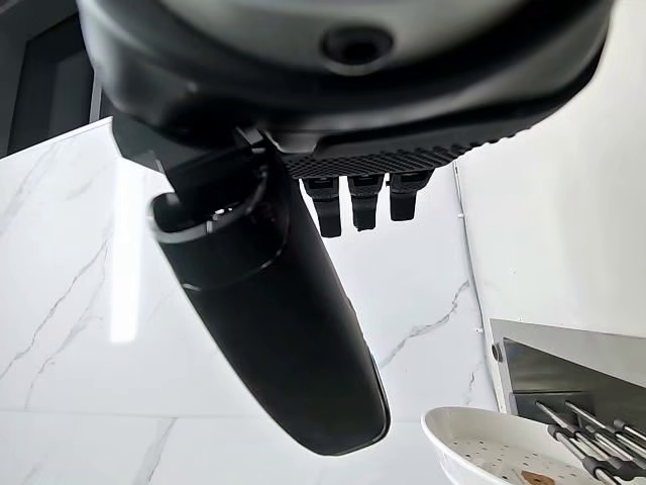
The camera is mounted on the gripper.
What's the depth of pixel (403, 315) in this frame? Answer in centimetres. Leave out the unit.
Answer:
57.0
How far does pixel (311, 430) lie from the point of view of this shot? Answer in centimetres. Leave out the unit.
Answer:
7.6
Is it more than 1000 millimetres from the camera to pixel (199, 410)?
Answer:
No
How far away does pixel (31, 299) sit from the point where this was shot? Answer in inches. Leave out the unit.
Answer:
33.3
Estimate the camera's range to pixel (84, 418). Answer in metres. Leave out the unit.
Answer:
0.715
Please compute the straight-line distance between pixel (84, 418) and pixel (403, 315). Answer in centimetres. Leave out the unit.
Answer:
77.8
